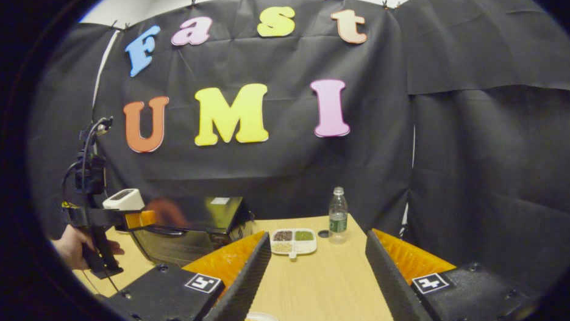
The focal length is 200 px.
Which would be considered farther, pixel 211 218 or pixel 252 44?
pixel 252 44

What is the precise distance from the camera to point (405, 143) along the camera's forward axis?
84.7 centimetres

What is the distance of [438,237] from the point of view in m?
0.625

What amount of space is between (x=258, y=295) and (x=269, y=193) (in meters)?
0.546

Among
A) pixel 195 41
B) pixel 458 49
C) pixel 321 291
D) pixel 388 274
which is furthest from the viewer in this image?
pixel 195 41

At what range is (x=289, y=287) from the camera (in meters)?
0.406

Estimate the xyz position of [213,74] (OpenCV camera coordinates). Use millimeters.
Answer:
(-378, -476, 844)

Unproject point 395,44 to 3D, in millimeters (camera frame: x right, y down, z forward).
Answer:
(607, -773, 804)

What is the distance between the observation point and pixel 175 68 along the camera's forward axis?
80.7 cm

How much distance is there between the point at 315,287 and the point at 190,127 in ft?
2.944

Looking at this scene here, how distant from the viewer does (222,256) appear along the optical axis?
0.360ft

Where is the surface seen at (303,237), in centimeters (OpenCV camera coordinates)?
(5.3, 29.3, 60.6)

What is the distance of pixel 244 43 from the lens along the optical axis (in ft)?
2.708

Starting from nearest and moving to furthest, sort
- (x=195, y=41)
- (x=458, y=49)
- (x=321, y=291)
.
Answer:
(x=321, y=291) < (x=458, y=49) < (x=195, y=41)

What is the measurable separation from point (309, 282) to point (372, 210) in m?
0.629

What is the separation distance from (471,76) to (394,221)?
945 mm

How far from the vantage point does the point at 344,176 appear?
0.886m

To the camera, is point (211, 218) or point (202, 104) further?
point (202, 104)

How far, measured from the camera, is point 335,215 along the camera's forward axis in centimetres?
56.1

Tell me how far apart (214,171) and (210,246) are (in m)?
0.534

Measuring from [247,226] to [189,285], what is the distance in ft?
1.783

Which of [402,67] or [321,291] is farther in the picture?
[402,67]

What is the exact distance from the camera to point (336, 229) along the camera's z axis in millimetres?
563
